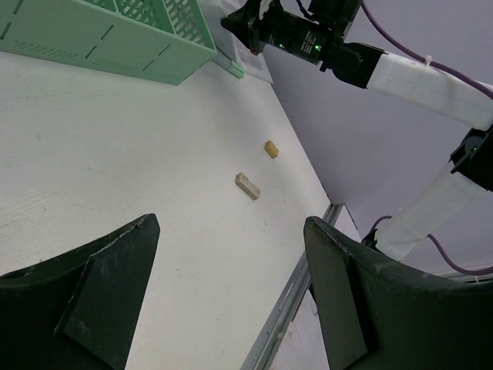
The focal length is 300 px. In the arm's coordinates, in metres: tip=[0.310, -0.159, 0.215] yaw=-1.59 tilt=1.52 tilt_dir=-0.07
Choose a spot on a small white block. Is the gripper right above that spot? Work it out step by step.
Small white block: at (242, 180)
Spot straight below the gripper: (61, 293)
Offset right in the image ≈ 0.216 m
Offset up in the image ≈ 0.233 m
Image right, in the arm's axes = (cos(yaw), sin(yaw)) = (cos(-1.59), sin(-1.59)) = (-0.019, -1.000)
Image up, in the arm's axes = (-sin(yaw), cos(yaw)) = (1.000, -0.019)
Move = offset right · image right + offset up · image up = 0.216 · (-0.019, -1.000) + 0.233 · (1.000, -0.019) = (0.229, -0.220) m
Target = tip + move = (0.310, -0.159) + (0.229, -0.220) = (0.539, -0.379) m
Distance to move = √(0.229² + (-0.220)²) = 0.318 m
Lined up (within 0.02 m)? 0.318 ≥ 0.02, so no
